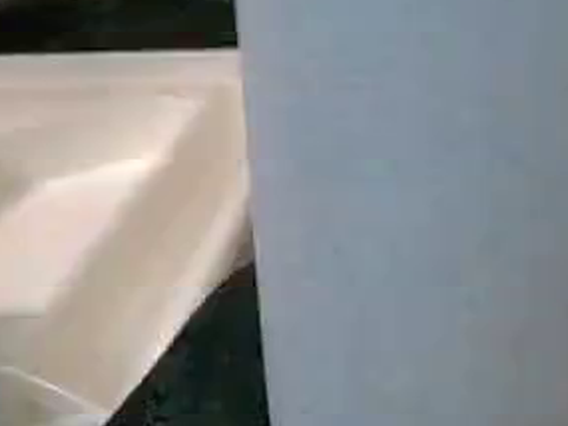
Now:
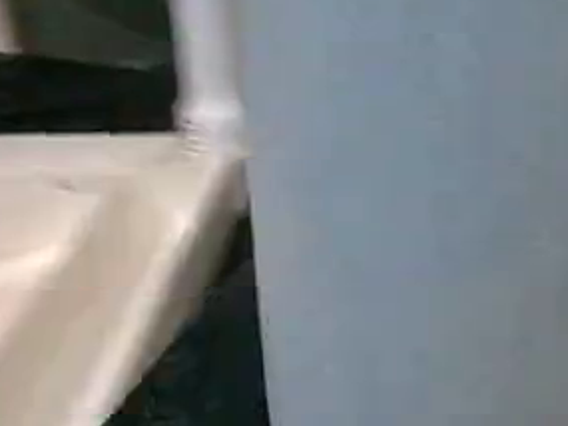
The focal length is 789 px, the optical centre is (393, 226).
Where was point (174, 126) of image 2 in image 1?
hidden
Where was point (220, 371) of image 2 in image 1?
on the gripper
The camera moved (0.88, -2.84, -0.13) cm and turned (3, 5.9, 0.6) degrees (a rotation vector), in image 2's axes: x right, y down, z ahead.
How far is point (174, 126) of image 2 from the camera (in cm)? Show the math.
In image 1: hidden, so can't triangulate
Depth by eye: about 56.7 cm
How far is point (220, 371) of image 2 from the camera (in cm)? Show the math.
In image 1: it moves with the camera, so can't triangulate
Depth by eye: about 7.3 cm
